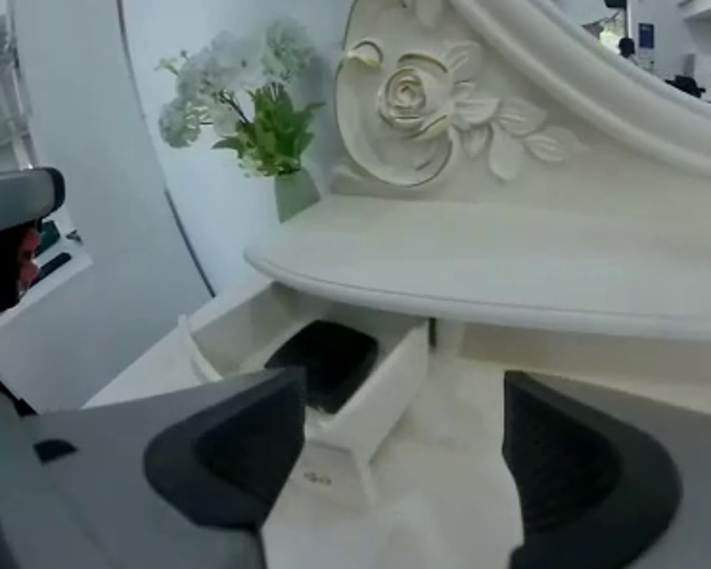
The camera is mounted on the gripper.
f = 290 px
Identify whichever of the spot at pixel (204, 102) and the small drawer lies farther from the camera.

the spot at pixel (204, 102)

